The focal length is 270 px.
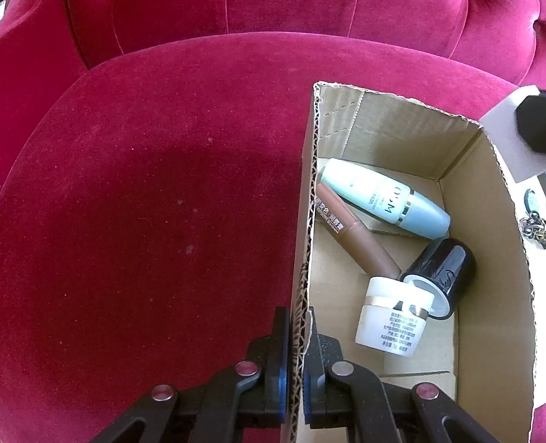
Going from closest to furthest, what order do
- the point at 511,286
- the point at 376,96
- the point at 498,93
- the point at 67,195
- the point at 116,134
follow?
1. the point at 511,286
2. the point at 376,96
3. the point at 67,195
4. the point at 116,134
5. the point at 498,93

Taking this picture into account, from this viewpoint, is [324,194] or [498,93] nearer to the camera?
[324,194]

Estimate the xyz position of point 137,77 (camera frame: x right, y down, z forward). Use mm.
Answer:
(-172, -182, 279)

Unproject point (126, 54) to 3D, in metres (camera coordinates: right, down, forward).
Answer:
(-0.246, -0.280, 0.343)

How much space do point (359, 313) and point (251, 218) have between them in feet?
0.297

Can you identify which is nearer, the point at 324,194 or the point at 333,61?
the point at 324,194

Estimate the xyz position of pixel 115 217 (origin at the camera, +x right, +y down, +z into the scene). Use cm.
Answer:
(-12.1, -0.5, 18.6)

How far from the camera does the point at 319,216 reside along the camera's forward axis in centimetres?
16.1

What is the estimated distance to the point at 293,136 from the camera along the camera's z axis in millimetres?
213

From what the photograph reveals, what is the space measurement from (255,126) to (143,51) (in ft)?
0.897

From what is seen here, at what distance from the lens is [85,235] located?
18.0cm

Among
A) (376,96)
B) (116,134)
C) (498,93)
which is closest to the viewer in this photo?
(376,96)

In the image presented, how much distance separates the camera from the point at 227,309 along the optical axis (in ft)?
0.503

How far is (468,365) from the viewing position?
0.118 metres

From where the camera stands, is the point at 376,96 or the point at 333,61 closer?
the point at 376,96

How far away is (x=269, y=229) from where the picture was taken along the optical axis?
0.176 metres

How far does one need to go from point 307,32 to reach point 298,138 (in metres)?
0.252

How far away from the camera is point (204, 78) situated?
0.857 feet

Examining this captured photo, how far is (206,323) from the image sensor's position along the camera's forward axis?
150 mm

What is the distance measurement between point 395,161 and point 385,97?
0.057 metres

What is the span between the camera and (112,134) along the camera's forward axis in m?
0.230

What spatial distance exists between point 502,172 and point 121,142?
0.299 meters

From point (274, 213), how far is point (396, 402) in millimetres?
137
